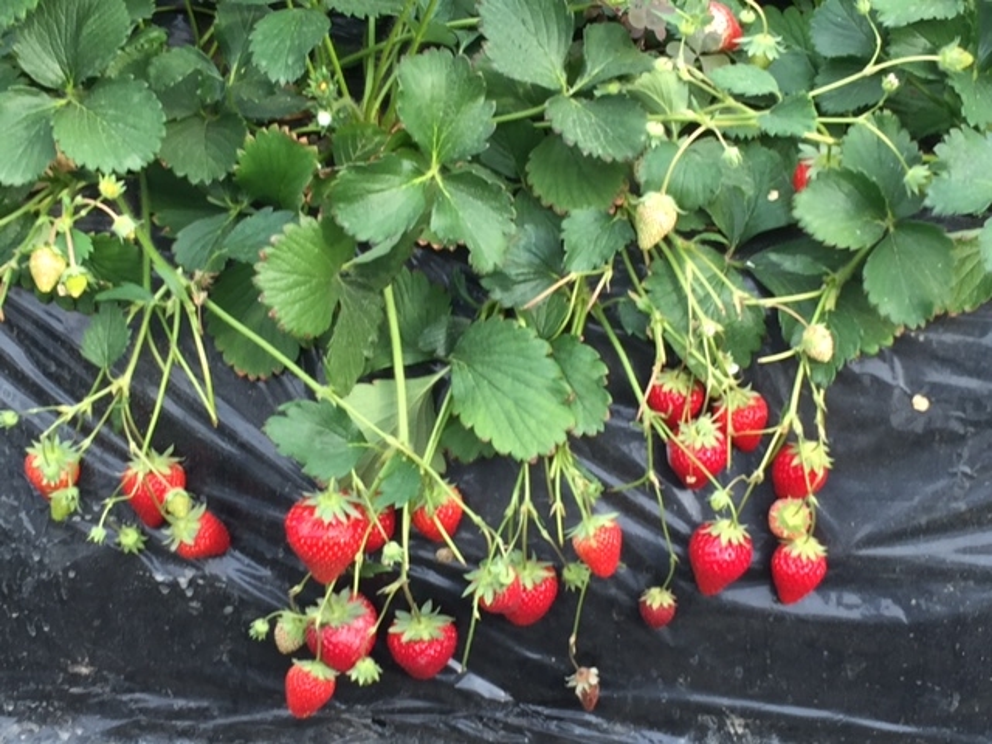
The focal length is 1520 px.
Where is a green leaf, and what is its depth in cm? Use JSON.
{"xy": [510, 389], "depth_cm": 71.0}
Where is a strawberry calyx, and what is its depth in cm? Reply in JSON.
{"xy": [420, 623], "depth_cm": 75.7}
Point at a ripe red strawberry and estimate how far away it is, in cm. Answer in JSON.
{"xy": [326, 533], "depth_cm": 70.3}
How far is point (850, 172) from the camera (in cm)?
71.7
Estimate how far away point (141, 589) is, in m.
0.82
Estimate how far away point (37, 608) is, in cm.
82.1
